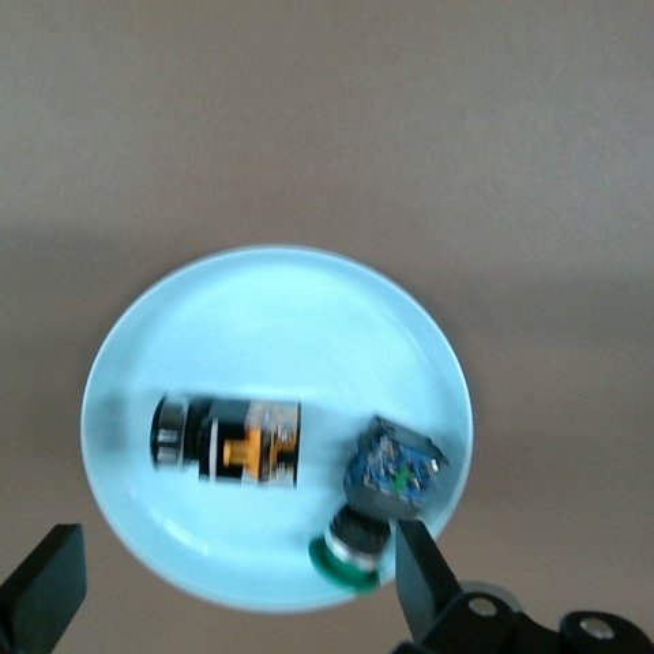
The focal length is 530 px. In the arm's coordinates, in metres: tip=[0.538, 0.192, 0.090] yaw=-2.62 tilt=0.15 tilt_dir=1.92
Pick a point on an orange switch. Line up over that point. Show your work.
Orange switch: pixel (232, 447)
Going straight down, the gripper lands at: (257, 438)
Offset right in the picture ≈ -0.011 m
Offset up in the picture ≈ -0.004 m
Picture right, in the arm's axes = (cos(yaw), sin(yaw)) = (cos(-2.62), sin(-2.62)) = (-0.867, -0.498)
Picture up, in the arm's axes = (-sin(yaw), cos(yaw)) = (0.498, -0.867)
Move = offset right · picture right + offset up · picture up = -0.011 · (-0.867, -0.498) + (-0.004) · (0.498, -0.867) = (0.008, 0.009) m
New position = tip + move = (0.538, 0.192) + (0.008, 0.009) = (0.546, 0.201) m
Distance to move = √(0.008² + 0.009²) = 0.012 m
Lined up before the move (within 0.02 m)? 0.012 < 0.02, so yes
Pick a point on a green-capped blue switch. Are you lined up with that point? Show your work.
Green-capped blue switch: pixel (380, 492)
Going straight down, the gripper lands at: (257, 438)
Offset right in the picture ≈ 0.056 m
Offset up in the picture ≈ -0.031 m
Picture right, in the arm's axes = (cos(yaw), sin(yaw)) = (cos(-2.62), sin(-2.62)) = (-0.867, -0.498)
Picture up, in the arm's axes = (-sin(yaw), cos(yaw)) = (0.498, -0.867)
Move = offset right · picture right + offset up · picture up = 0.056 · (-0.867, -0.498) + (-0.031) · (0.498, -0.867) = (-0.064, -0.001) m
New position = tip + move = (0.538, 0.192) + (-0.064, -0.001) = (0.474, 0.191) m
Distance to move = √((-0.064)² + (-0.001)²) = 0.064 m
Lined up (within 0.02 m)? 0.064 ≥ 0.02, so no
